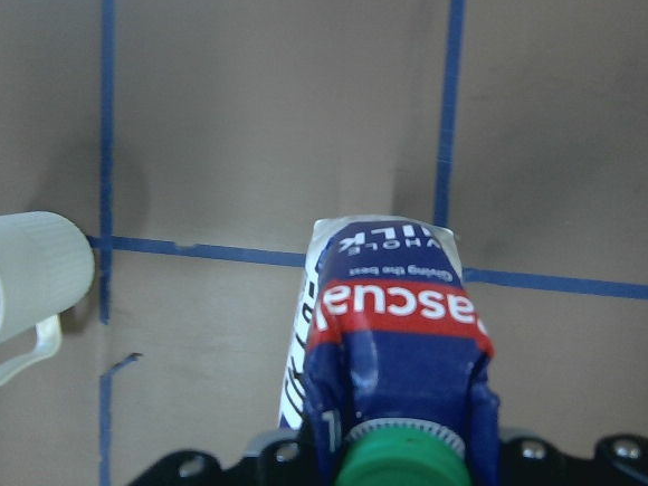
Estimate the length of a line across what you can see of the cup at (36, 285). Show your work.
Real size ≈ 10.5 cm
Opposite edges: (36, 211), (36, 362)
Apparent size = 362 - 211 = 151 px
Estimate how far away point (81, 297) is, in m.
0.39
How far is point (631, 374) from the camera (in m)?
0.35
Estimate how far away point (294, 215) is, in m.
0.36
